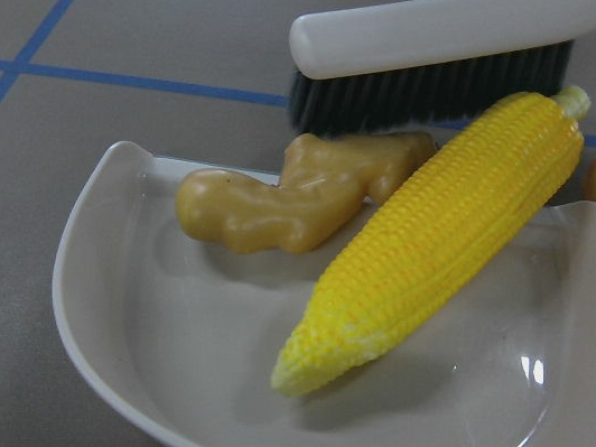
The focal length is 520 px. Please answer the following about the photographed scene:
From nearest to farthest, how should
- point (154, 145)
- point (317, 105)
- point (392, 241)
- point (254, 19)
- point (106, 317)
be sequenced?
point (392, 241)
point (106, 317)
point (317, 105)
point (154, 145)
point (254, 19)

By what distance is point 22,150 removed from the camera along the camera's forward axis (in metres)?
0.281

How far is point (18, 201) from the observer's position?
0.259 m

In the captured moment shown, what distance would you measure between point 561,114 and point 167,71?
0.738 feet

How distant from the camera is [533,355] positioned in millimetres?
225

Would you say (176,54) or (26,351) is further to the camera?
(176,54)

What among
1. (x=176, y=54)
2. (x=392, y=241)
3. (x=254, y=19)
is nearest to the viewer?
(x=392, y=241)

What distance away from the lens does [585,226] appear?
247mm

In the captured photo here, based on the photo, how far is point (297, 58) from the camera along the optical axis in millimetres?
218

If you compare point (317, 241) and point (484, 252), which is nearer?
point (484, 252)

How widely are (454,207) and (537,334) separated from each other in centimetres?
7.5

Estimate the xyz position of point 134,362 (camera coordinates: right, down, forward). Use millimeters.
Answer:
(-67, 57, 212)

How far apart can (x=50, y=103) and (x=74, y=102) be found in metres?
0.013

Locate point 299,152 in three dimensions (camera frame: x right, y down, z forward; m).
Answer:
(0.001, -0.033, 0.245)

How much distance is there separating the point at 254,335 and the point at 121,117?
0.158 m

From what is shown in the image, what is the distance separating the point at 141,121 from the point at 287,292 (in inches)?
5.45

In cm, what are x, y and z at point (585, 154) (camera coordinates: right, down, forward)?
(16.8, -4.1, 30.7)

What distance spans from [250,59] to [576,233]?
21.6 centimetres

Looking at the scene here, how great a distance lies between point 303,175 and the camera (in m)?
0.239

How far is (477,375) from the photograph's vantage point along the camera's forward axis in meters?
0.218

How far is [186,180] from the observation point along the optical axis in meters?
0.230

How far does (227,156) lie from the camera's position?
11.25 inches

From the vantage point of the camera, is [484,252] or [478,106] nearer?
[484,252]
